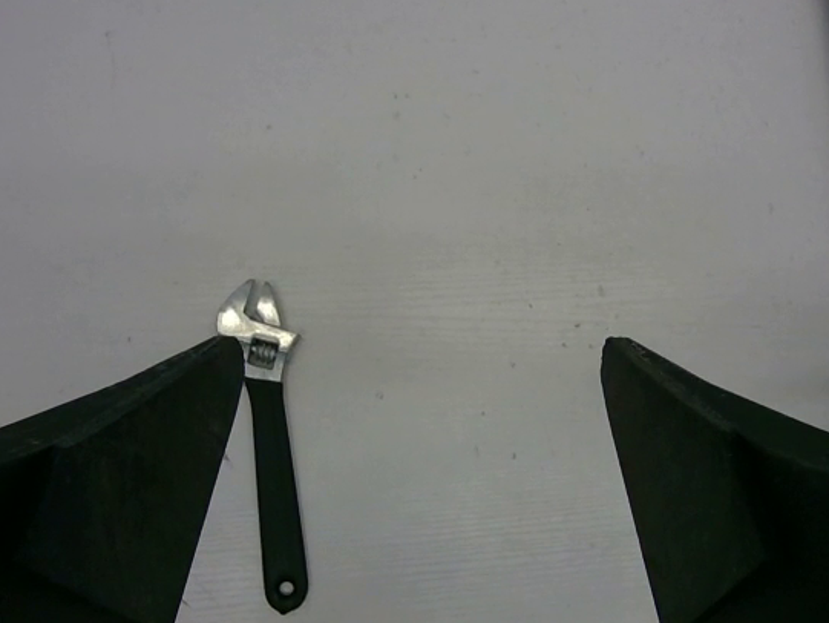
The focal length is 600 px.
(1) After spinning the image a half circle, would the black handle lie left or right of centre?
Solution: right
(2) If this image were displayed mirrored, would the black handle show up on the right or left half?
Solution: right
